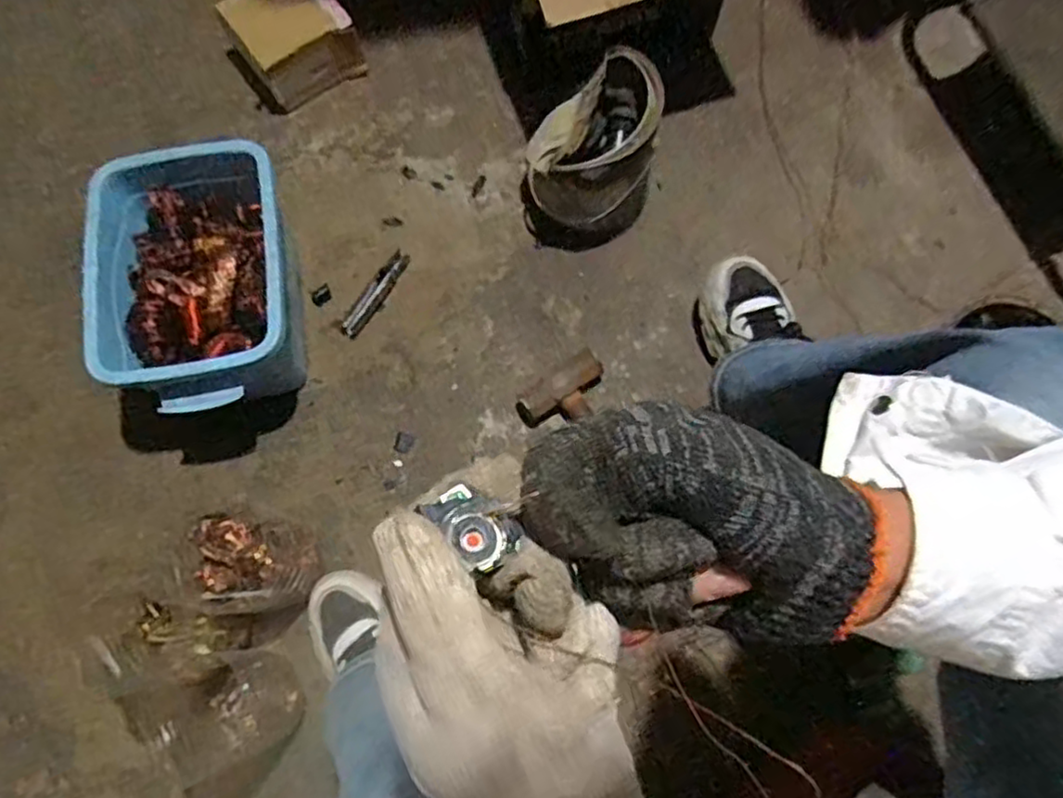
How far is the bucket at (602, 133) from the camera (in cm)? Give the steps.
Opposite edges: (616, 45), (578, 245)
Physical size ≈ 24.0 cm
Apparent size = √((616 − 578)² + (245 − 45)²) = 204 px
Focal length ≈ 690 px
Distance = focal length × physical size ÷ apparent size = 690 × 24.0 ÷ 204 = 81.2 cm
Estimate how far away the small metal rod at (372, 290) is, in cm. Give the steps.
Opposite edges: (405, 253), (344, 335)
Physical size ≈ 12.6 cm
Apparent size = √((405 − 344)² + (335 − 253)²) = 102 px
Distance = focal length × physical size ÷ apparent size = 690 × 12.6 ÷ 102 = 85.2 cm
